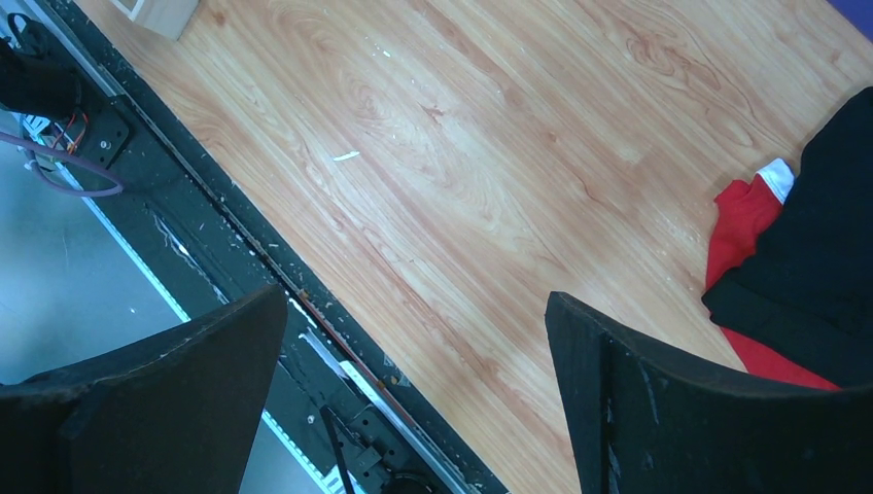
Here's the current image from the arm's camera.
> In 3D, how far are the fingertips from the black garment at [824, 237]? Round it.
0.32 metres
